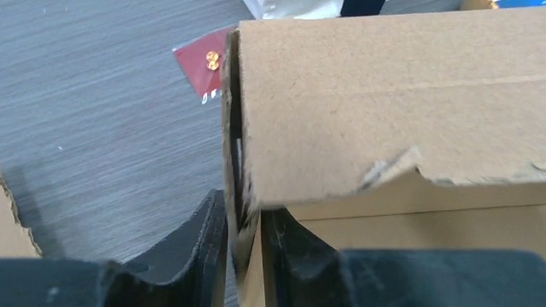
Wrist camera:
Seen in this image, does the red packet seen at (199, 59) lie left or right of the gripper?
left
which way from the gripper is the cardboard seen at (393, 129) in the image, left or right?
right
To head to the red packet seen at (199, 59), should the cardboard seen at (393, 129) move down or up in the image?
up
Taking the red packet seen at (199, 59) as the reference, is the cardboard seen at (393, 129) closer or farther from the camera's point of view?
closer
